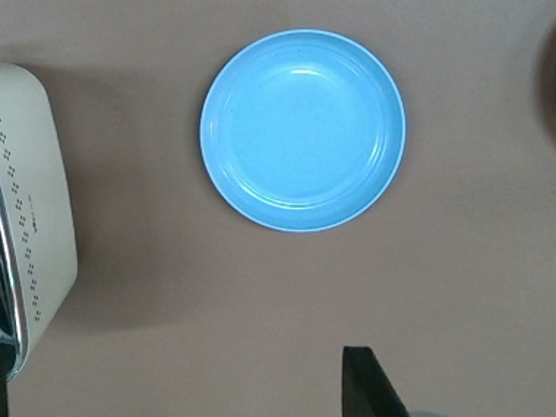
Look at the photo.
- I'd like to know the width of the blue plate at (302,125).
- 19.9 cm
